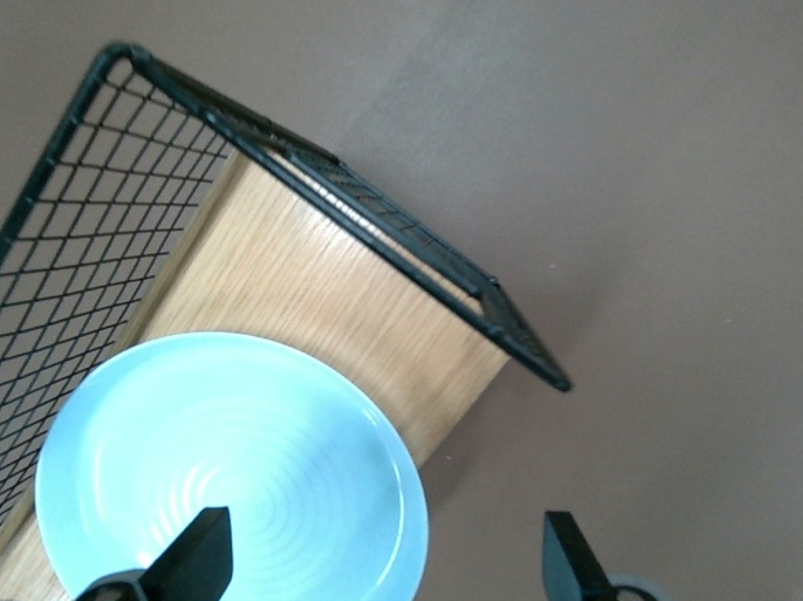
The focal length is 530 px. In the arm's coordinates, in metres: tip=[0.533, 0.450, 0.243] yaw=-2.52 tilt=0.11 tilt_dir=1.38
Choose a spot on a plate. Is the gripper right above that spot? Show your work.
Plate: at (194, 421)
Going straight down, the gripper lands at: (417, 420)
Error right in the picture: about -0.106 m
Error up in the picture: about 0.002 m
Picture right, in the arm's axes = (cos(yaw), sin(yaw)) = (cos(-2.52), sin(-2.52)) = (-0.813, -0.582)
Picture up, in the arm's axes = (-sin(yaw), cos(yaw)) = (0.582, -0.813)
Move = error right * picture right + error up * picture up = -0.106 * (-0.813, -0.582) + 0.002 * (0.582, -0.813) = (0.087, 0.060) m
Target = tip + move = (0.533, 0.450) + (0.087, 0.060) = (0.620, 0.510) m
Distance to move = sqrt(0.087^2 + 0.060^2) = 0.106 m
Lined up (within 0.02 m)? 0.106 >= 0.02, so no
